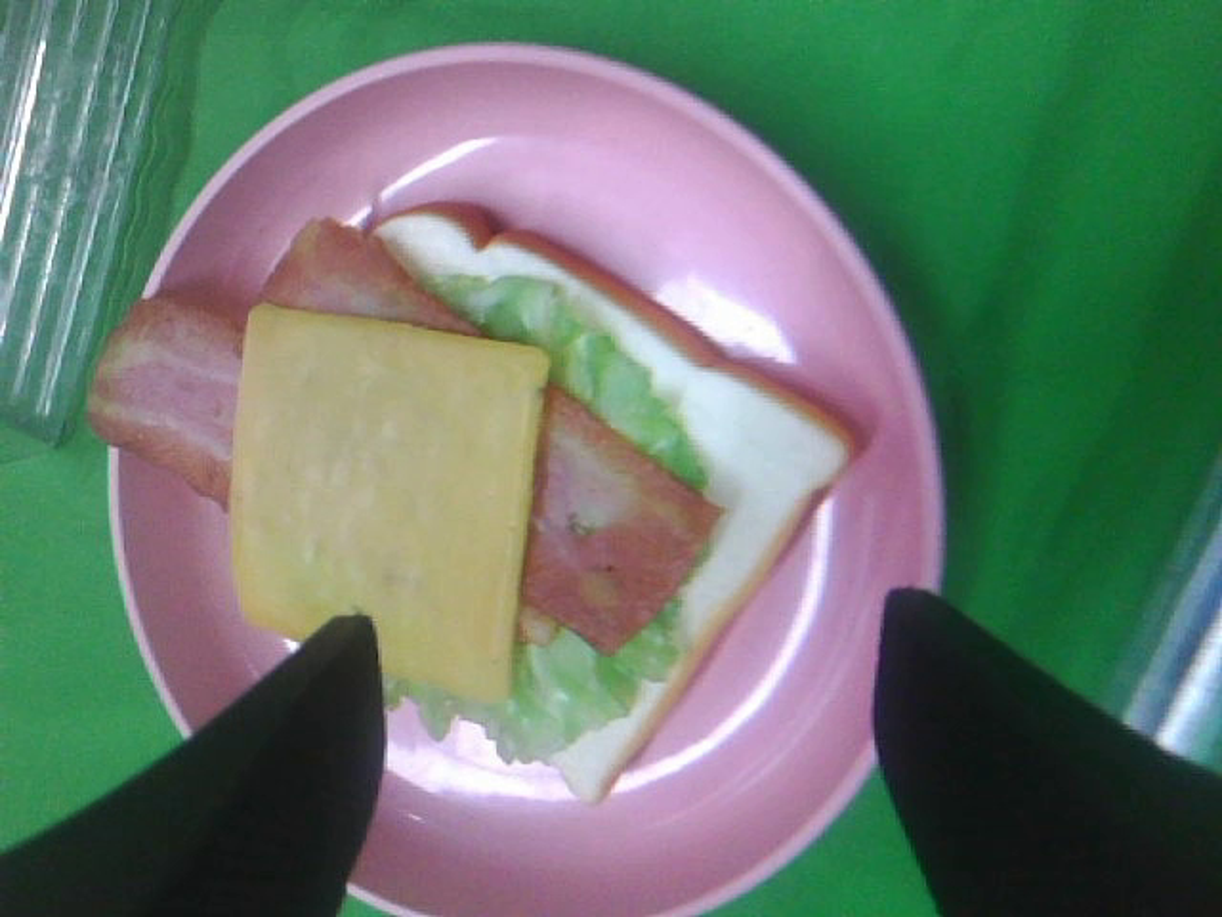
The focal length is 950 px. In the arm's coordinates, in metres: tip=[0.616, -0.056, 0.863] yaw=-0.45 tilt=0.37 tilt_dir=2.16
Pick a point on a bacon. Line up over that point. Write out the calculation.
Bacon: at (621, 530)
Going straight down, the gripper lands at: (742, 487)
Offset right in the image ≈ -0.026 m
Offset up in the image ≈ -0.010 m
Image right, in the arm's axes = (cos(yaw), sin(yaw)) = (cos(-0.45), sin(-0.45)) = (0.900, -0.435)
Image up, in the arm's axes = (-sin(yaw), cos(yaw)) = (0.435, 0.900)
Move = offset right × image right + offset up × image up = -0.026 × (0.900, -0.435) + (-0.010) × (0.435, 0.900) = (-0.028, 0.002) m
New position = tip + move = (0.616, -0.056) + (-0.028, 0.002) = (0.588, -0.054) m
Length of the move = √((-0.028)² + 0.002²) = 0.028 m
Lined up before moving (within 0.02 m)? 0.028 ≥ 0.02, so no
